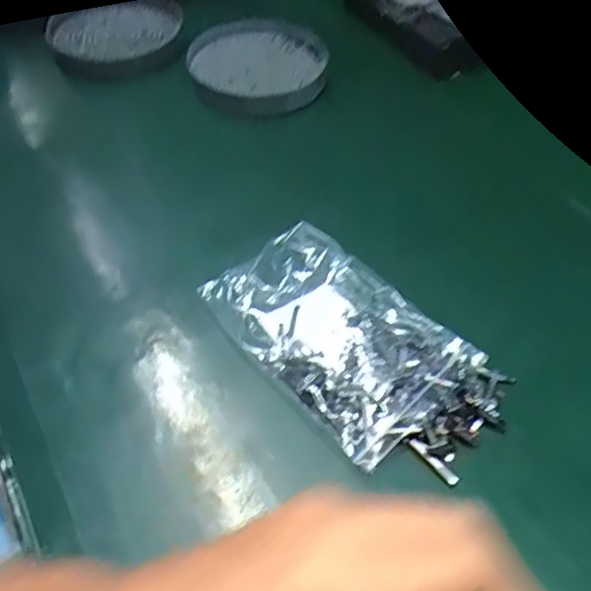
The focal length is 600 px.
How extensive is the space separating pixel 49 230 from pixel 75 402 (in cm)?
71.1

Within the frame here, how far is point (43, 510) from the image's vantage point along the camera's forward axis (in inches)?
10.79

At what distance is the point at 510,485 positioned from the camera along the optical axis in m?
0.283

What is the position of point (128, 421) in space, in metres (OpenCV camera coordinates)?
(-0.085, 0.064, 0.302)

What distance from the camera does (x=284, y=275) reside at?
34.1 centimetres

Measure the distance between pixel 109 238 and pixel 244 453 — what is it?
0.867 metres

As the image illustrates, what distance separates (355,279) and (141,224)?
0.823 m

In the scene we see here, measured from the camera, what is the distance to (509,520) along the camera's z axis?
273 mm

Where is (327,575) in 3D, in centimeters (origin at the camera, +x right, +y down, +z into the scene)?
(0.8, 6.9, 14.7)

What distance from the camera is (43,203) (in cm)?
87.3

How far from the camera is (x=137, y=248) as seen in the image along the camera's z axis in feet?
3.671

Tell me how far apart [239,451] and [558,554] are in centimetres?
15.2

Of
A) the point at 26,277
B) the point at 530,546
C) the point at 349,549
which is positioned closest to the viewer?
the point at 349,549

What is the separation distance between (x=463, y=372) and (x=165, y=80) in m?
0.415

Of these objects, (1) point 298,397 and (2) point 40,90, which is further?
(2) point 40,90

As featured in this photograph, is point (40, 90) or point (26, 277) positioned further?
point (26, 277)

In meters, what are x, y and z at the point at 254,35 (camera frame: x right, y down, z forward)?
(-0.036, -0.229, 0.526)

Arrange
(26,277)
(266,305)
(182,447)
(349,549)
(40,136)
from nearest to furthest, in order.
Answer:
1. (349,549)
2. (182,447)
3. (266,305)
4. (40,136)
5. (26,277)

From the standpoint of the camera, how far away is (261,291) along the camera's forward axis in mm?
341

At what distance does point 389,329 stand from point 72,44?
1.309 ft

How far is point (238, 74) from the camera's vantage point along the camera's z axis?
0.501 meters

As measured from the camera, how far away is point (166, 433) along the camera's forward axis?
0.980 ft

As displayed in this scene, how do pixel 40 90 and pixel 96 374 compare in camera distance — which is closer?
pixel 96 374
